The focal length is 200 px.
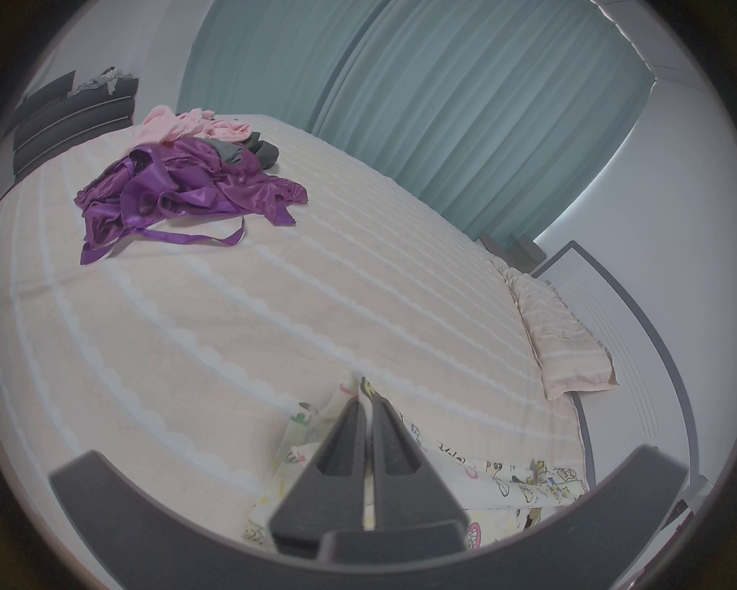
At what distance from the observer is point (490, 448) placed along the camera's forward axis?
0.746 ft

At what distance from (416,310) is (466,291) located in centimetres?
25.7

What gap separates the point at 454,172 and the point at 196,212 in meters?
1.367

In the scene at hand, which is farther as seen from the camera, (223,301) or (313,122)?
(313,122)

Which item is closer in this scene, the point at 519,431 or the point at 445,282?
the point at 519,431

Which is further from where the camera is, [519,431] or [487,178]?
[487,178]

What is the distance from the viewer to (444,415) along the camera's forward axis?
0.761 ft

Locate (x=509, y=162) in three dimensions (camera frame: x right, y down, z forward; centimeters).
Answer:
(92.3, -85.4, 96.0)

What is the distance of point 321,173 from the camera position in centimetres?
55.5

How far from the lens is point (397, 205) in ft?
2.306

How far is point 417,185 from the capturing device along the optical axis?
3.947 feet

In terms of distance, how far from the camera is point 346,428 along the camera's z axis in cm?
7.0

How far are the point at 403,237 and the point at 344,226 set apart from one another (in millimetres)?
186

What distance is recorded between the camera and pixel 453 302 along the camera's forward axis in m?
0.436

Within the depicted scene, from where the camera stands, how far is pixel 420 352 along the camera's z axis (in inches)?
11.27

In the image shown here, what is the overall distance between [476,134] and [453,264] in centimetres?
100.3

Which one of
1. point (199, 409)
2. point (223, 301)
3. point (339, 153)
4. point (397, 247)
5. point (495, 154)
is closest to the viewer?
point (199, 409)

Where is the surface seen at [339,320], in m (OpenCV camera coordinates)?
(-0.035, 0.033, 0.252)

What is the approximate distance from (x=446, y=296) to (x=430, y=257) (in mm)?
141

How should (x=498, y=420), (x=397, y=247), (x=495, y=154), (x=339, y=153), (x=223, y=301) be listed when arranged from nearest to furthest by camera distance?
(x=223, y=301) < (x=498, y=420) < (x=397, y=247) < (x=339, y=153) < (x=495, y=154)

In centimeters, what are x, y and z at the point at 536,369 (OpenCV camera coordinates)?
(51.3, 22.7, 46.4)

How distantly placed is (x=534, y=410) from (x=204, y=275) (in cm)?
67.0

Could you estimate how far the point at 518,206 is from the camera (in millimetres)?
1145
